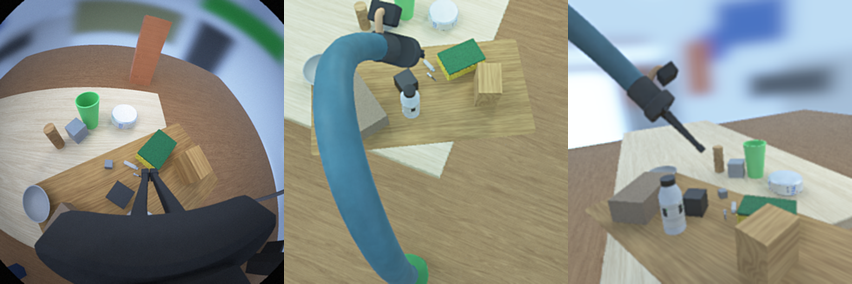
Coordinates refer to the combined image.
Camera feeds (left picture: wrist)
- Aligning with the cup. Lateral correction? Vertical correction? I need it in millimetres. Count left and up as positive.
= (137, 103)
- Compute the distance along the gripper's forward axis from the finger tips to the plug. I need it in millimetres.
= 150
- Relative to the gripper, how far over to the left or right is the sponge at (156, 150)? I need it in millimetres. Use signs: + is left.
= -31
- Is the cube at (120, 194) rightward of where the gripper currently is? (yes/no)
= no
